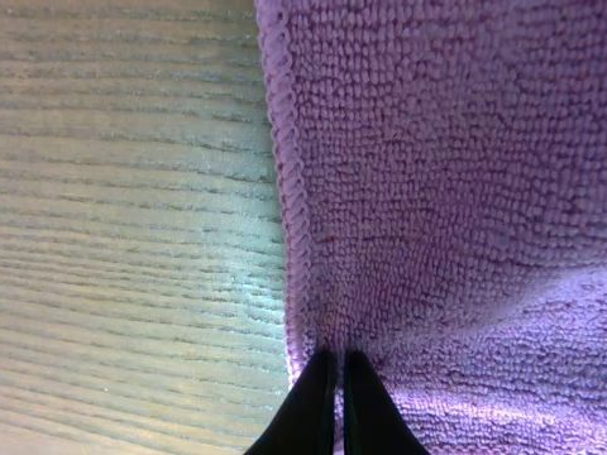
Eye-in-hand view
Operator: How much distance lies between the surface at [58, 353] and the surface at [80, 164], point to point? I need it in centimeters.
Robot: Approximately 6.6 cm.
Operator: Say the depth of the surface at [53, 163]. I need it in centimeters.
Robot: Approximately 9.2 cm.
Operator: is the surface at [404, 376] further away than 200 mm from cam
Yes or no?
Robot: No.
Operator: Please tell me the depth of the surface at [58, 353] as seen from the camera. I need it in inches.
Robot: Approximately 4.9 in.
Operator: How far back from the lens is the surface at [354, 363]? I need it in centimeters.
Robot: Approximately 8.4 cm.
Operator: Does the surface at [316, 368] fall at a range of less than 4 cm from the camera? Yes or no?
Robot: No.
